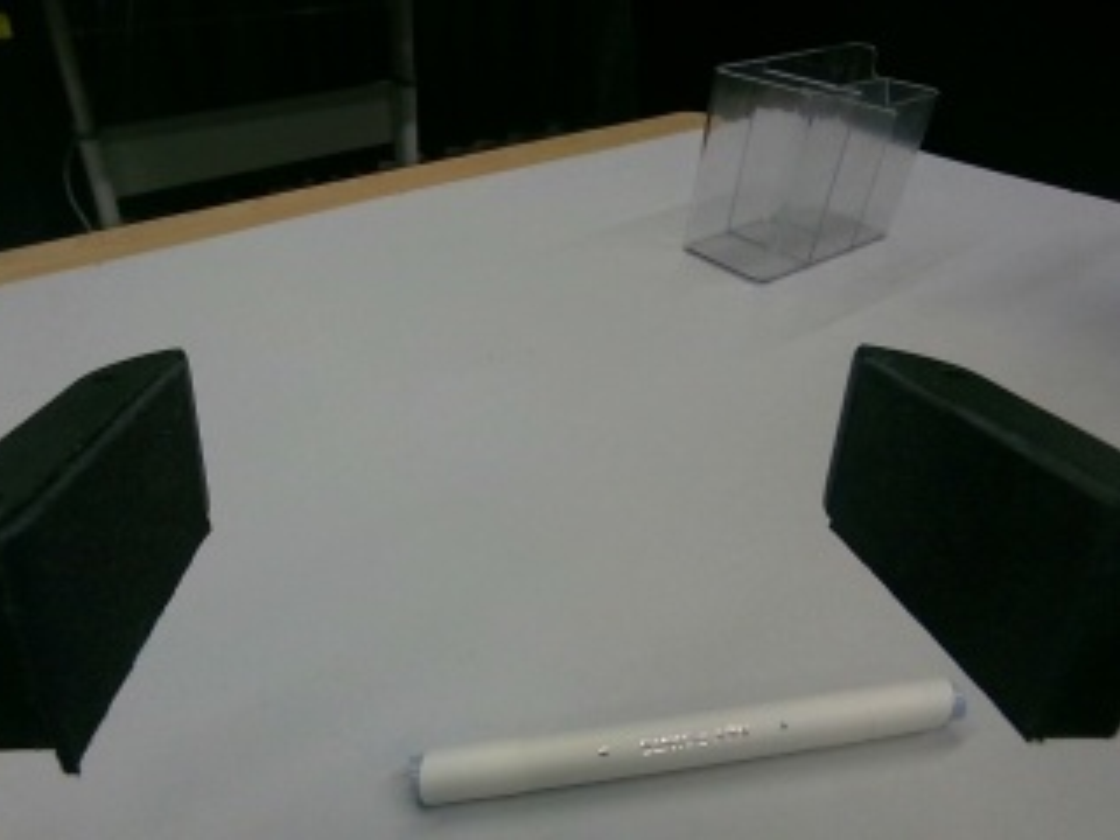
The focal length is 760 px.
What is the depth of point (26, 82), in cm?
157.6
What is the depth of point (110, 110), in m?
1.678
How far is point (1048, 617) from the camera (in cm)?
6.7
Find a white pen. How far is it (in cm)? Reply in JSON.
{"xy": [523, 764], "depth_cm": 18.9}
